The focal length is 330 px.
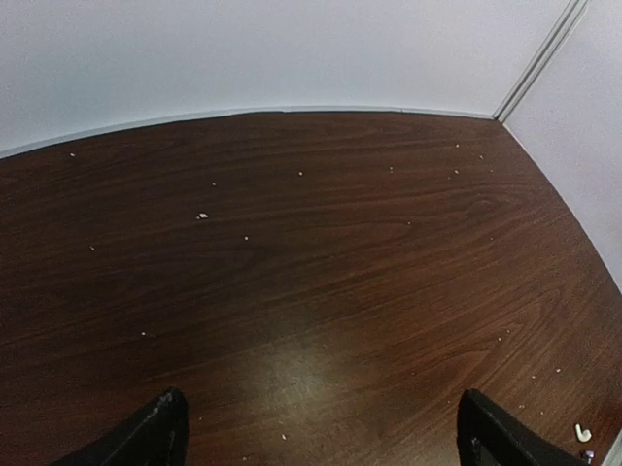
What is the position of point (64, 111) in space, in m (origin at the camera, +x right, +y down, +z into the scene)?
(-0.351, -0.182, 0.332)

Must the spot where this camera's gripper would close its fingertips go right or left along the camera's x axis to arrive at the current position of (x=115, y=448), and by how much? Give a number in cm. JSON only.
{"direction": "left", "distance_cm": 4.9}

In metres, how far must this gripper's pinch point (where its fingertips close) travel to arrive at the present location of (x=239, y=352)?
0.202

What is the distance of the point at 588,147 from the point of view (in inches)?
22.31

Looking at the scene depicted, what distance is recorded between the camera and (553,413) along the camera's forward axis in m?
0.312

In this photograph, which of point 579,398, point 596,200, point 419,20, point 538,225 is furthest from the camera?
point 596,200

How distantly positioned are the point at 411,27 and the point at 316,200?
1.144 ft

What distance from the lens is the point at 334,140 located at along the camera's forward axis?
0.475 metres

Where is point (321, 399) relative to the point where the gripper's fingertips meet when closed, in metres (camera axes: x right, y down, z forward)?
(0.000, 0.087, 0.178)

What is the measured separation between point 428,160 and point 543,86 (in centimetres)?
47.6

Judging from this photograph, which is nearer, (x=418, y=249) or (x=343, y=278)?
(x=343, y=278)

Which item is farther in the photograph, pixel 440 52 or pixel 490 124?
pixel 490 124

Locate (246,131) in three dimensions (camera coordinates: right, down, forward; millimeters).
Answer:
(-103, -158, 437)

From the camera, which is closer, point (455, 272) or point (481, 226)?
point (455, 272)

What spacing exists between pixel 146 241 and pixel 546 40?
91.0 cm

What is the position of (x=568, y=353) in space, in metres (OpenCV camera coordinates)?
(0.369, 0.165, 0.371)

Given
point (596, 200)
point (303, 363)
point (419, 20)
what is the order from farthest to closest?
point (596, 200), point (419, 20), point (303, 363)

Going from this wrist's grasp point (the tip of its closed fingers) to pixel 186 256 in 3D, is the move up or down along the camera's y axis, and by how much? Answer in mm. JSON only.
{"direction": "up", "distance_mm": 39}

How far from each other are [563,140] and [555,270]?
1.276 ft

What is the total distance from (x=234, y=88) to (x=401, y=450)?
0.503m

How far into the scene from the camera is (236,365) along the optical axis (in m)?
0.269

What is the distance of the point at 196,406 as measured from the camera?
24.0 centimetres

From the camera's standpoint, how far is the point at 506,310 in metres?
0.383

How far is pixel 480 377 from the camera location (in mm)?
321

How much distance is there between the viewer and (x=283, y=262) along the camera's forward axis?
338 mm

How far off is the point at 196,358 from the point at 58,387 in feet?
0.450

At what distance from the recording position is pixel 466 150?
1.886 feet
